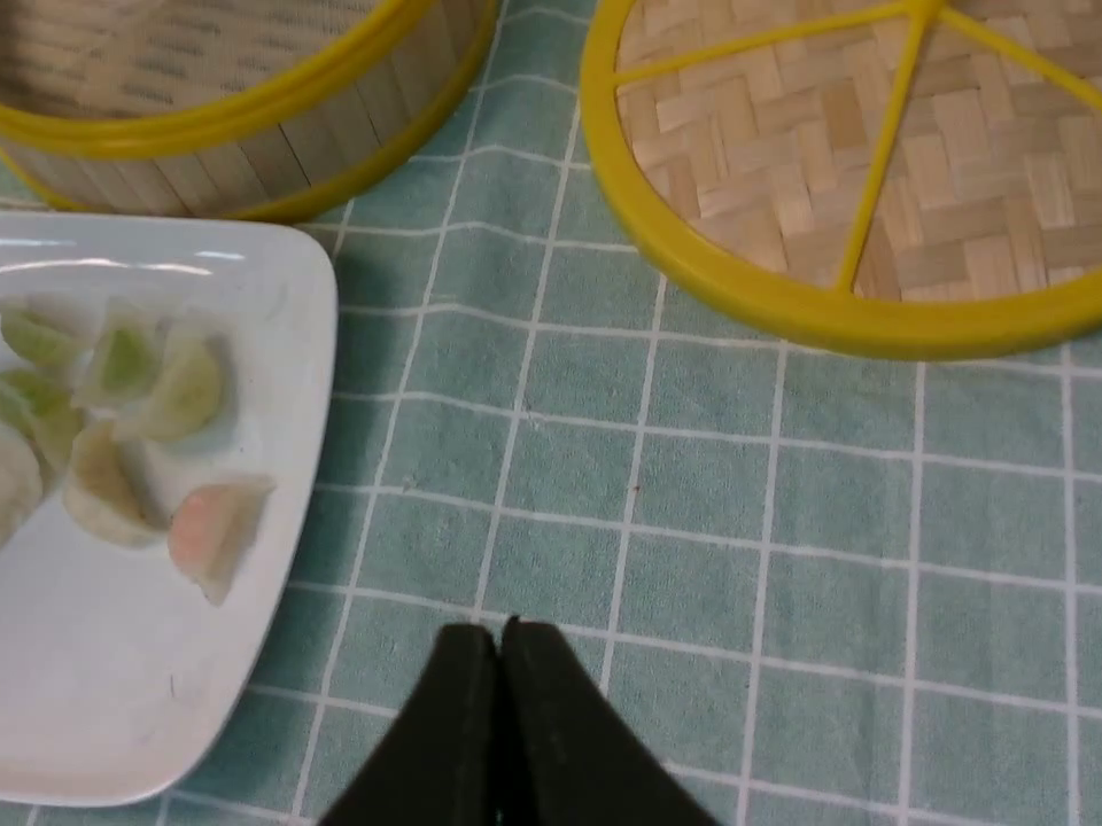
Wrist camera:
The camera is 35.7 centimeters above the work surface.
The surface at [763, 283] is 1.6 centimeters above the work surface.
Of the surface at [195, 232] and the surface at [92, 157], the surface at [92, 157] is higher.
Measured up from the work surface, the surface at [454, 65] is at 1.5 centimeters.
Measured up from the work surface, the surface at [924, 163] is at 2.7 centimeters.
